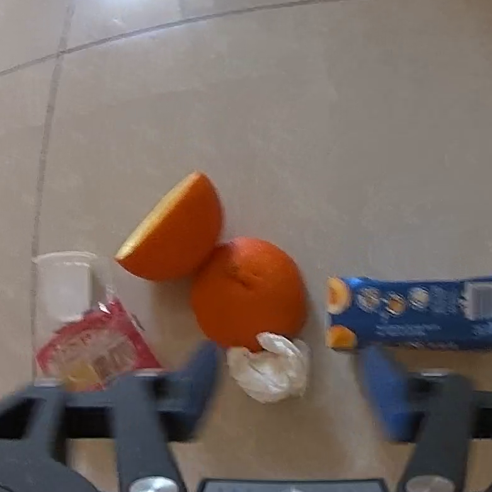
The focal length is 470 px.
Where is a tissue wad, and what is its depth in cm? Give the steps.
Location: (269, 366)
Opposite edges: (266, 332), (272, 403)
Size in the image = √((272 - 266)² + (403 - 332)²) = 71 px
True size ≈ 4.0 cm
Depth = focal length · true size / size in the image = 470 · 4.0 / 71 = 26.5 cm
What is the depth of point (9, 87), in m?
0.408
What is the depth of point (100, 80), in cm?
39.9
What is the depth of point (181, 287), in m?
0.314
